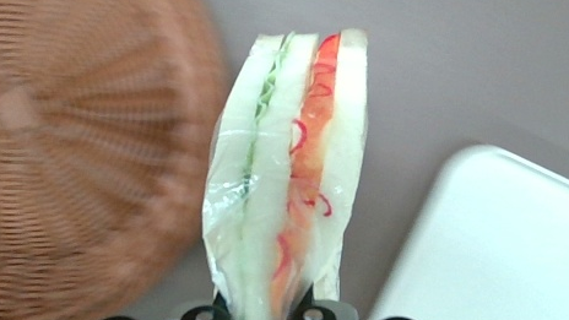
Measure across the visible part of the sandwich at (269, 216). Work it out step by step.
True size: about 4.3 cm
Edges: (202, 205), (345, 230)
Size in pixels = sqrt((345 - 202)^2 + (230 - 205)^2) = 145 px
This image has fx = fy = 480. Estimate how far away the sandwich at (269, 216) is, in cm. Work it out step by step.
Depth = focal length * true size / size in pixels = 480 * 4.3 / 145 = 14.2 cm
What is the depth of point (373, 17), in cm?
33.2
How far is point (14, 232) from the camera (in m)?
0.329
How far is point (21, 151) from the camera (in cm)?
32.2
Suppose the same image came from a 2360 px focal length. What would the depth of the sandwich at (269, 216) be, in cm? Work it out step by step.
Depth = focal length * true size / size in pixels = 2360 * 4.3 / 145 = 70.0 cm
